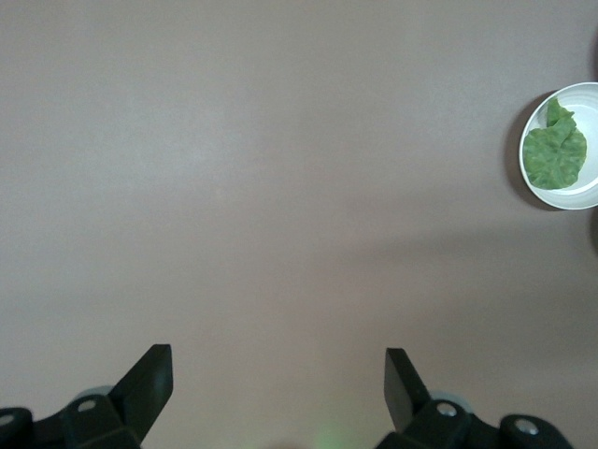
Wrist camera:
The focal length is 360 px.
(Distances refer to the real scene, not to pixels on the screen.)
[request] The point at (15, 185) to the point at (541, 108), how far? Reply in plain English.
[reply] My estimate is 34.2 inches.
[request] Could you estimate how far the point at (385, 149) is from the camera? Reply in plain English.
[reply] 23.5 inches.
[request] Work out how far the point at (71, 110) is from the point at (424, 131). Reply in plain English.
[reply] roughly 22.8 inches
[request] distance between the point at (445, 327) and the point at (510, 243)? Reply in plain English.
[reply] Just about 7.3 inches.
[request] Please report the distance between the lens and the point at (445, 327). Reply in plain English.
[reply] 25.3 inches or so.
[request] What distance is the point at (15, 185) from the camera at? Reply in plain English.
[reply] 23.8 inches, roughly.
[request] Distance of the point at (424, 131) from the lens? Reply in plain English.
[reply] 23.3 inches.
